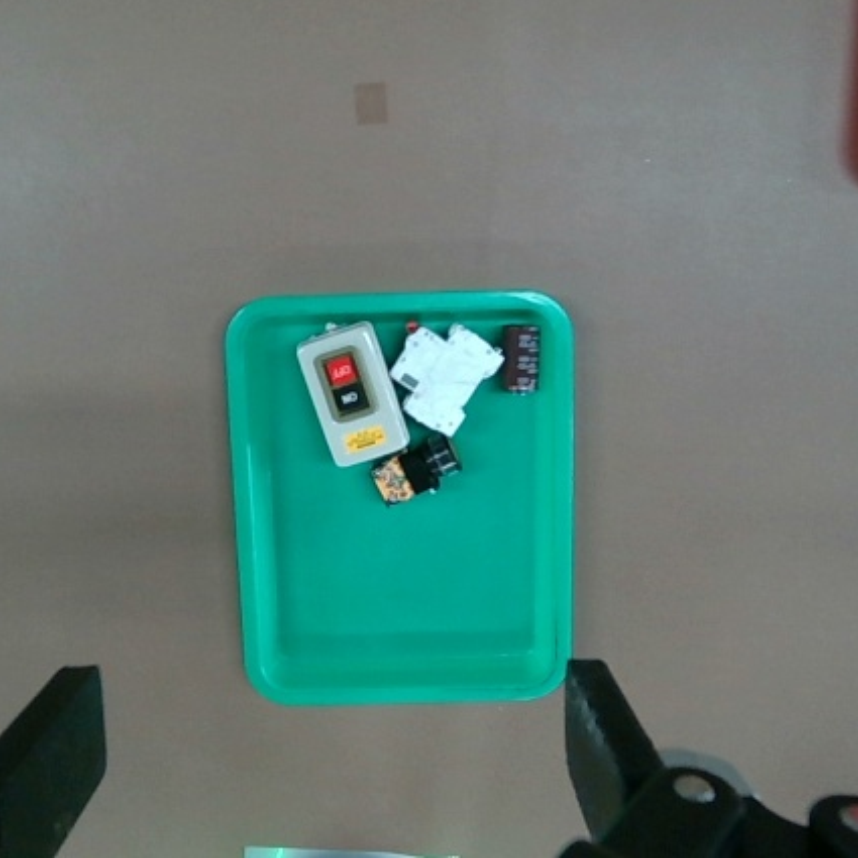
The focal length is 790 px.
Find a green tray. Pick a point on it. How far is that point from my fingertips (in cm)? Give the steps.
Where the fingertips would meet: at (338, 678), depth: about 16.4 cm
Green tray: at (402, 594), depth: about 65.2 cm
Ahead = object depth - fingertip depth = 65.2 - 16.4 = 48.8 cm
Right of the fingertips: about 2.3 cm
Down from the fingertips: about 11.5 cm
Distance = sqrt(ahead^2 + right^2 + down^2) = sqrt(48.8^2 + 2.3^2 + 11.5^2) = 50.2 cm
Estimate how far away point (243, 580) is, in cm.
62.9
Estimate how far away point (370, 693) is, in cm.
63.9
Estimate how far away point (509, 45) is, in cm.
58.4
